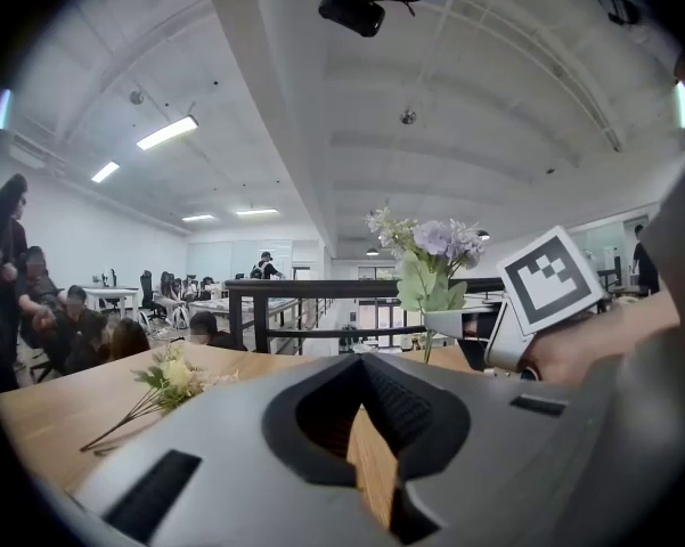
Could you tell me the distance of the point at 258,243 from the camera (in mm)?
4521

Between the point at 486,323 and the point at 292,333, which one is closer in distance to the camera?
the point at 486,323

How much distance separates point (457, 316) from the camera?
0.524 feet

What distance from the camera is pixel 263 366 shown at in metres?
0.489

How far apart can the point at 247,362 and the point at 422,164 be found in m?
4.179

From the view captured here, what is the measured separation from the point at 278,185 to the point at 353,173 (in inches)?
75.65

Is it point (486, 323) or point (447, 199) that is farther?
point (447, 199)

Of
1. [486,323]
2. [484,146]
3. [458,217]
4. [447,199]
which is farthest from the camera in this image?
[458,217]

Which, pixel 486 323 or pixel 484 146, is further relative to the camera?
pixel 484 146

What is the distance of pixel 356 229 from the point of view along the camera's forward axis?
5.782 m

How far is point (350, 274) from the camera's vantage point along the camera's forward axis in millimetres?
5941

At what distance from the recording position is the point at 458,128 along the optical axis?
1992mm

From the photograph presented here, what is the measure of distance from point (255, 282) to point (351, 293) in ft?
1.496

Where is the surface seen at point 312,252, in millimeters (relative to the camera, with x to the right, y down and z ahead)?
(-832, -592, 4790)

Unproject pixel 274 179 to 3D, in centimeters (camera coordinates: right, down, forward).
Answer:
(-167.1, -227.4, 375.2)

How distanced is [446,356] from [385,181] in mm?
4218

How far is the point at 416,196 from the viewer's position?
14.286 feet

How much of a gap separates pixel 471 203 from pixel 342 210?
4030 millimetres

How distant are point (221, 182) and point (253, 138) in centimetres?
193.3

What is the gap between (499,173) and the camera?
273.9cm

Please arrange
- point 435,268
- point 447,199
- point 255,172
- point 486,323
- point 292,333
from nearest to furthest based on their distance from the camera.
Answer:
point 486,323, point 435,268, point 292,333, point 255,172, point 447,199

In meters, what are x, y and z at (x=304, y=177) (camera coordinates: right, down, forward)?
(-0.410, -1.032, 1.695)

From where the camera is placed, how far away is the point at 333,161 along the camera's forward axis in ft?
10.527
